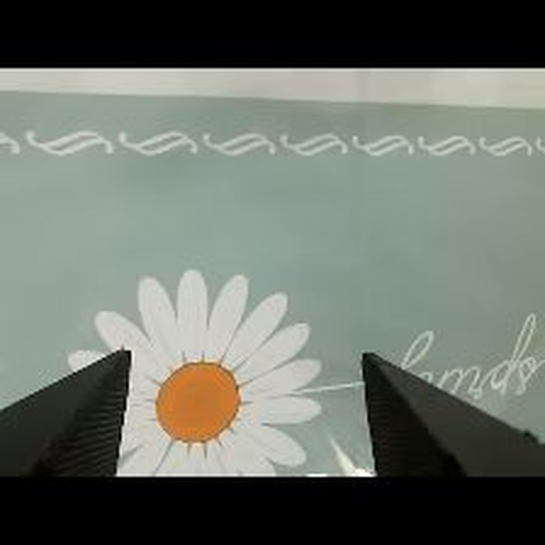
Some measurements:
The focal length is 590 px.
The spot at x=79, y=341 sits 24.5cm from the camera.
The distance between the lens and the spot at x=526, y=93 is 29.9cm.
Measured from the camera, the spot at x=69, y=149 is 23.4cm away.
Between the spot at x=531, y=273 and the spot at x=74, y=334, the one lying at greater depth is the spot at x=531, y=273.
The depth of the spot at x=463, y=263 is 30.1cm.
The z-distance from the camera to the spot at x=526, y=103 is 30.0cm.
